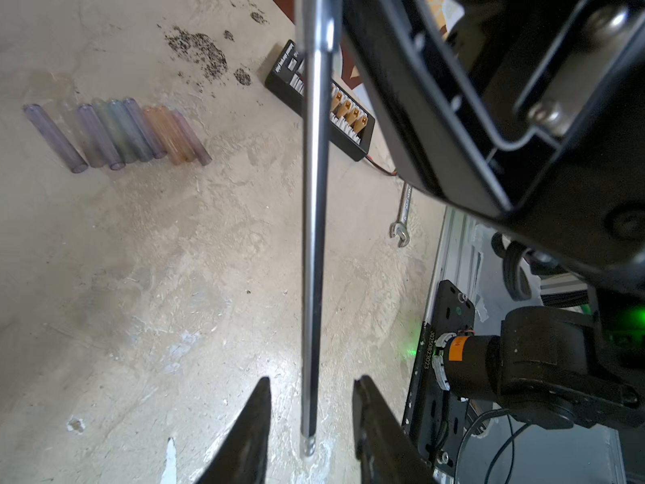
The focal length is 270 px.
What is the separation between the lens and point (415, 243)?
37.9 centimetres

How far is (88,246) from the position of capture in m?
0.176

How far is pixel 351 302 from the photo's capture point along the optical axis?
28.9 cm

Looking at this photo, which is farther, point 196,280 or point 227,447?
point 196,280

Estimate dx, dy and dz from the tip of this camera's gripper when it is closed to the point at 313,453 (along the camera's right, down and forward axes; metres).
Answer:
(-0.005, 0.113, 0.128)

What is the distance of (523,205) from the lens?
7.1cm

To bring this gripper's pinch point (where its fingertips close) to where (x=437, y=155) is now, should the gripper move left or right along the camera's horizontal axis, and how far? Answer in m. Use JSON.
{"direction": "right", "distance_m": 0.034}

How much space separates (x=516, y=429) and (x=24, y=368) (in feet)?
1.732

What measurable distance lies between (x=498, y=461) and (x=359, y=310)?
268mm

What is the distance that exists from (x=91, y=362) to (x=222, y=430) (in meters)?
0.095

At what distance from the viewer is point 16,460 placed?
13.8 centimetres

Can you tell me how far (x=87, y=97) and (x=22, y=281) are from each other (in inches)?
5.17

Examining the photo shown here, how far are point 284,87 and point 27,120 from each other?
215mm

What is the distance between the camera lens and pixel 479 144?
0.214ft

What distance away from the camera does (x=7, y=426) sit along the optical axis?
139 mm

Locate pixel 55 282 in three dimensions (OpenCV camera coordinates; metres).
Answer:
(-0.165, 0.023, 0.163)

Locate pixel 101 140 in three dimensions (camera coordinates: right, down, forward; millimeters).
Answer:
(-163, -70, 194)

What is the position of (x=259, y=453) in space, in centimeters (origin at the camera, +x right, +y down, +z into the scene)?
(-1.7, 5.2, 7.2)

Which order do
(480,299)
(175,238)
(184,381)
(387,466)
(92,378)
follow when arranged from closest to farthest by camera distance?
1. (387,466)
2. (92,378)
3. (184,381)
4. (175,238)
5. (480,299)

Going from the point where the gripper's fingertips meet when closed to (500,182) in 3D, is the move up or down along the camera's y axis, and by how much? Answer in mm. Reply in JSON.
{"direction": "up", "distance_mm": 64}

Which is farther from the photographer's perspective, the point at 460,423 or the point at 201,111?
the point at 460,423

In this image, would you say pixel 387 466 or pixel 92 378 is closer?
pixel 387 466

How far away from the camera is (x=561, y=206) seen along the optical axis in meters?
0.069

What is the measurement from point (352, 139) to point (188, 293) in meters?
0.244

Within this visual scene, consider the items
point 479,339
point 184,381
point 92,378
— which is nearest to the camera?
point 92,378

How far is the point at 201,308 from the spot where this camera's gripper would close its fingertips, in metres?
0.142

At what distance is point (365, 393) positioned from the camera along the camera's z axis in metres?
0.084
